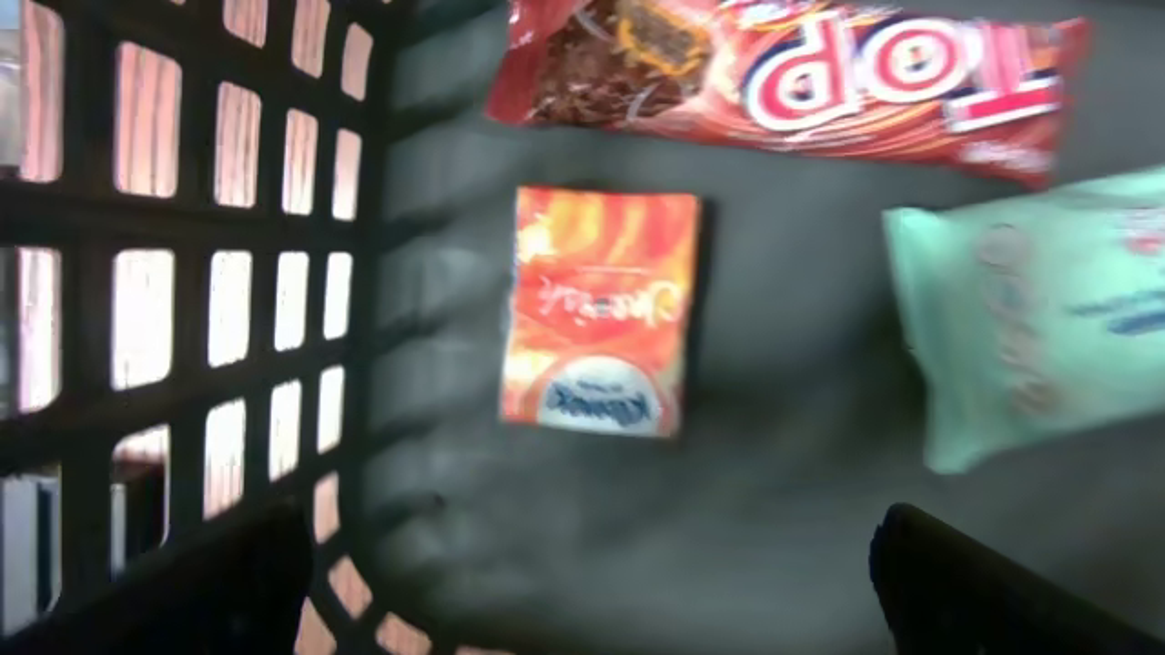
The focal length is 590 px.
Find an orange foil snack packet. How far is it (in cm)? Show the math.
Pixel: (605, 244)
Edge pixels: (589, 430), (609, 192)
Size in the image = √((609 - 589)² + (430 - 192)²) = 239 px
Real size ≈ 6.8 cm
Depth = focal length · real size / size in the image = 590 · 6.8 / 239 = 16.8 cm
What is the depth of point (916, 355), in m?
0.185
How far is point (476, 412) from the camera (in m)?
0.207
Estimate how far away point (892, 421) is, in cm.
20.2
